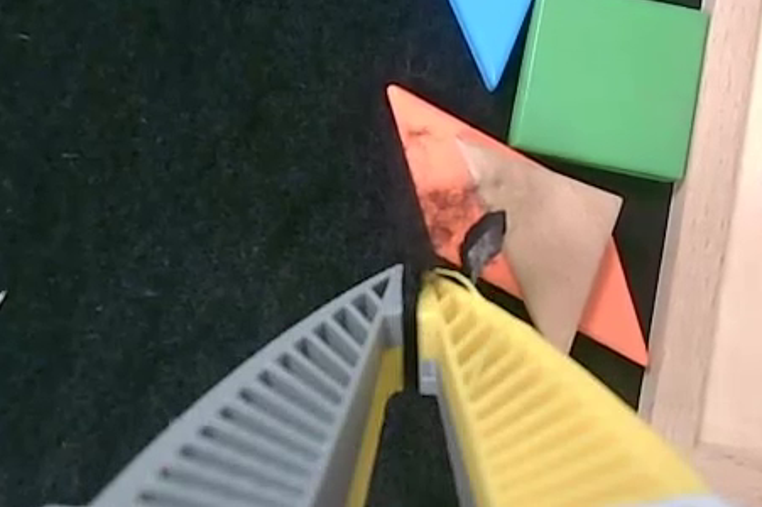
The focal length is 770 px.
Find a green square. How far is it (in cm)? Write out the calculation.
Position in the image: (607, 97)
Endpoints: (522, 63), (694, 98)
Size in pixels = √((694 - 522)² + (98 - 63)²) = 176 px
Physical size ≈ 3.5 cm
Distance = focal length × physical size / size in pixels = 770 × 3.5 / 176 = 15.3 cm
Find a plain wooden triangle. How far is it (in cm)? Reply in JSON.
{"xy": [561, 217], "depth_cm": 14.5}
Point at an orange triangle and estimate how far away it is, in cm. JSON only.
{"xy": [429, 132], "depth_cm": 14.7}
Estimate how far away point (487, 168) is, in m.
0.14
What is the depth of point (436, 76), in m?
0.16
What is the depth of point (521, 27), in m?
0.16
